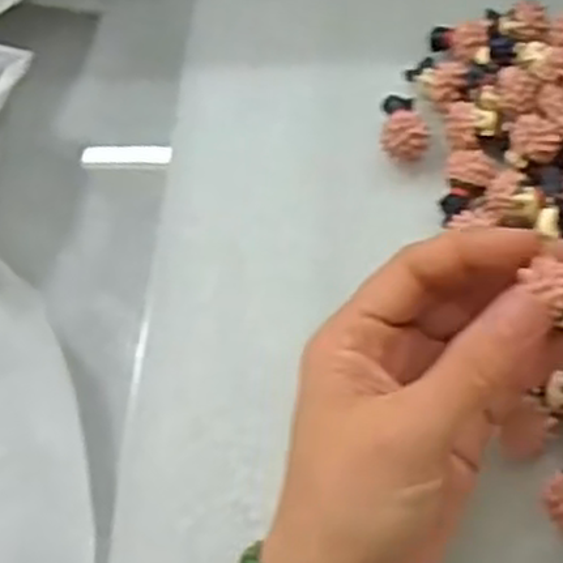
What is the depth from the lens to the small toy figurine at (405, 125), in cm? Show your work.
Edges: (405, 96), (405, 164)
True size across the view ≈ 2.8 cm
Apparent size = 164 - 96 = 68 px
Focal length ≈ 960 px
Depth = focal length * true size / apparent size = 960 * 2.8 / 68 = 39.5 cm
